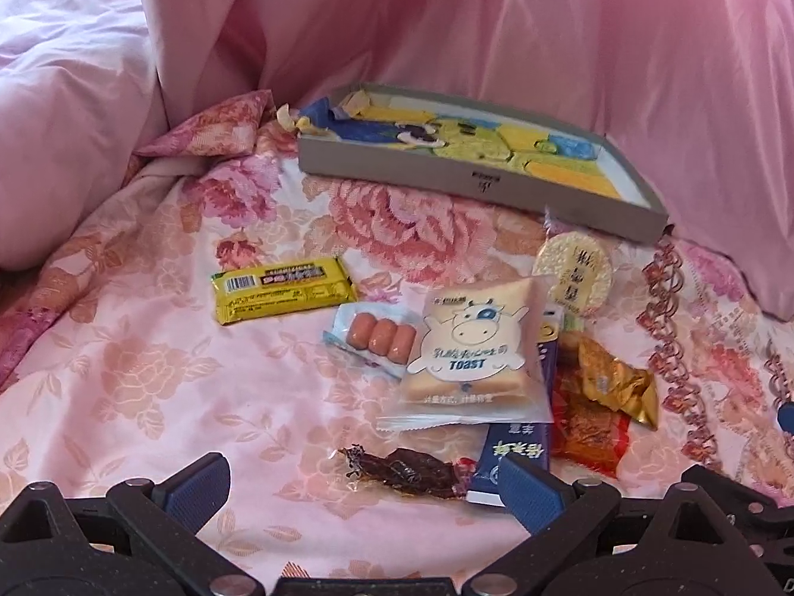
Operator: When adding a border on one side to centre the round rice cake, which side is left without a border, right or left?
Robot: left
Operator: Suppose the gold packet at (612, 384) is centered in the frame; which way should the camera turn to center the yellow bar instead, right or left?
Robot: left
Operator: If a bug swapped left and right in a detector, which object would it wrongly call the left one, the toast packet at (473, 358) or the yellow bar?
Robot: the toast packet
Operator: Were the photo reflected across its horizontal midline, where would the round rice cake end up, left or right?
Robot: right
